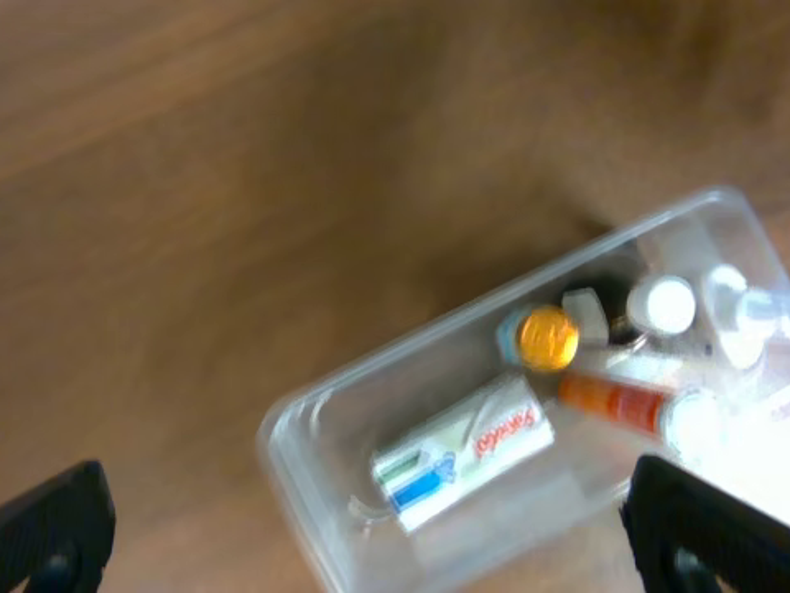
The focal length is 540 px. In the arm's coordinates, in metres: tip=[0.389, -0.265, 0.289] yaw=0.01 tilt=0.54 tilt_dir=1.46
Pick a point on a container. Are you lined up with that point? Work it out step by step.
Container: pixel (700, 241)
Where the gripper would land: (345, 377)
Error right in the picture ≈ 0.235 m
Error up in the picture ≈ 0.094 m
Picture right, in the arm's axes = (cos(yaw), sin(yaw)) = (cos(0.01), sin(0.01)) = (1.000, 0.010)
Picture up, in the arm's axes = (-sin(yaw), cos(yaw)) = (-0.010, 1.000)
Move = error right × picture right + error up × picture up = 0.235 × (1.000, 0.010) + 0.094 × (-0.010, 1.000) = (0.234, 0.096) m
Target = tip + move = (0.389, -0.265) + (0.234, 0.096) = (0.623, -0.169) m
Distance to move = √(0.234² + 0.096²) = 0.253 m
Lined up (within 0.02 m)? 0.253 ≥ 0.02, so no
